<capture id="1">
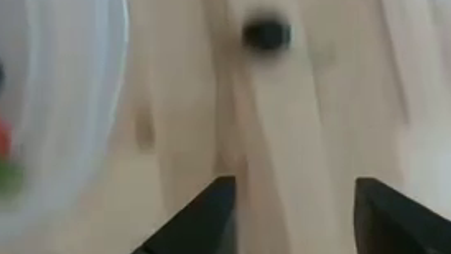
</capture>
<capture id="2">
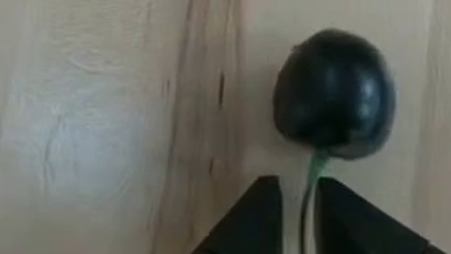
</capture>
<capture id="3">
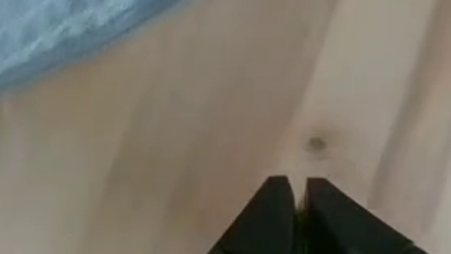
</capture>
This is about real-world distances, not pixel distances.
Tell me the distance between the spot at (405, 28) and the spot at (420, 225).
~6.3 centimeters.
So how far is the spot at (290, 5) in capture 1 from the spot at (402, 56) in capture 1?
~7.8 centimeters.
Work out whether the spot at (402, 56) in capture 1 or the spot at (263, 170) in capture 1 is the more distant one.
The spot at (402, 56) in capture 1.
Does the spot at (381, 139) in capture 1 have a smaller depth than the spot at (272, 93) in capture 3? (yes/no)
No.
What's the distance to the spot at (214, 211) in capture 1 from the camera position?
~8.7 centimeters.
